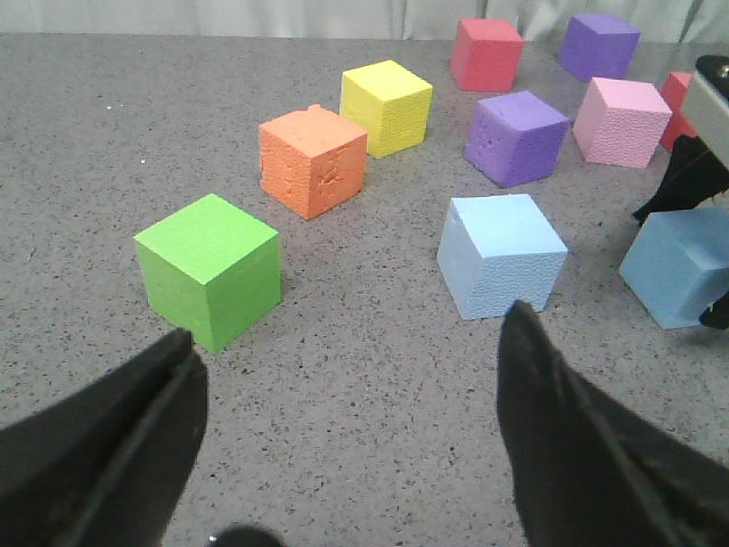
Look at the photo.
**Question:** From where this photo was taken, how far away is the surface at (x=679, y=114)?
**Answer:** 56.7 cm

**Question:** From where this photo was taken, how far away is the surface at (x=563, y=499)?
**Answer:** 8.9 cm

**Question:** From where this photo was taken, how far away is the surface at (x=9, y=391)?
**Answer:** 31.6 cm

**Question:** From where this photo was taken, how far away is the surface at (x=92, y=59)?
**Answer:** 62.6 cm

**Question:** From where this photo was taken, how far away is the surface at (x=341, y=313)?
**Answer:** 37.9 cm

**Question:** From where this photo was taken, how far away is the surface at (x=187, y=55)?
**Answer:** 65.6 cm

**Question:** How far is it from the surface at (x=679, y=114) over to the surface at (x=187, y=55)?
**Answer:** 53.9 cm

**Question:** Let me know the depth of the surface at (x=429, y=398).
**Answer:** 33.5 cm

